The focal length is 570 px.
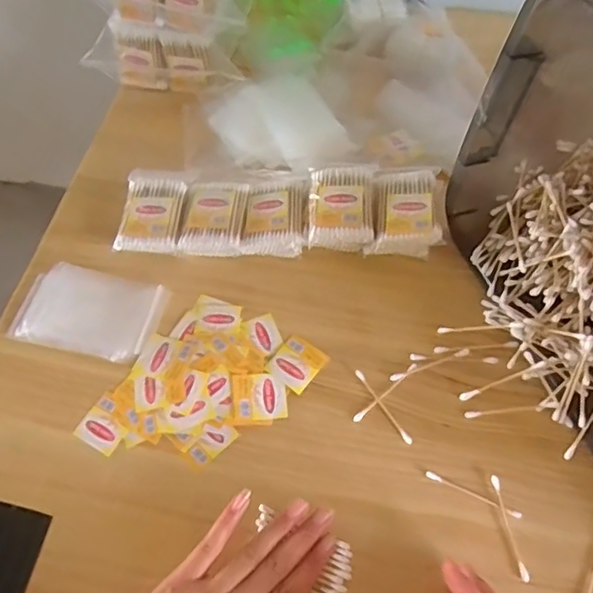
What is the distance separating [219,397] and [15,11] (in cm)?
111.1

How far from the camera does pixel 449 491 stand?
431 millimetres

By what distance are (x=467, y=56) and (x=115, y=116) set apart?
1.299 feet

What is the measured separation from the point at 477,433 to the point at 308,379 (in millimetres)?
142

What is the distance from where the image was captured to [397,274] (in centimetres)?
52.8

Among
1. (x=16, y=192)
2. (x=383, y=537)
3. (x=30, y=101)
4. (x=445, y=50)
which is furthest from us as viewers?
(x=30, y=101)

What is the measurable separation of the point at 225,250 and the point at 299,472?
0.673 ft

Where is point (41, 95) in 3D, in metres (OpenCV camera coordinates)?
(-0.616, -0.486, 1.381)

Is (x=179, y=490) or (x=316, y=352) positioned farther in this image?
(x=316, y=352)

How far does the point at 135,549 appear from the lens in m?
0.422

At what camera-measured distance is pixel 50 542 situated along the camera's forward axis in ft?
1.391

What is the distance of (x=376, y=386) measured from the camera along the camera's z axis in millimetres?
473

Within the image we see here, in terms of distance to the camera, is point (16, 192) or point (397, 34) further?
point (16, 192)

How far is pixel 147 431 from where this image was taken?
0.460 meters

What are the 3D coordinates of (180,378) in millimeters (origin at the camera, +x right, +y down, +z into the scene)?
(-98, 69, 481)

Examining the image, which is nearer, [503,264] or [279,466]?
[279,466]

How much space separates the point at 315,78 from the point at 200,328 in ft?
1.105

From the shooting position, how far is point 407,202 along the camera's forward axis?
50.7cm

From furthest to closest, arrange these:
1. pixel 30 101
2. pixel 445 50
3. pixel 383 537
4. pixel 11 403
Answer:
pixel 30 101, pixel 445 50, pixel 11 403, pixel 383 537

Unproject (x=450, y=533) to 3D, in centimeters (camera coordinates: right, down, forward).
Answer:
(11.2, 17.2, 41.6)

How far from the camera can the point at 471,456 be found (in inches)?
17.40

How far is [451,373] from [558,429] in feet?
0.296

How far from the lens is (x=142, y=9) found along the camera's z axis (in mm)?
590
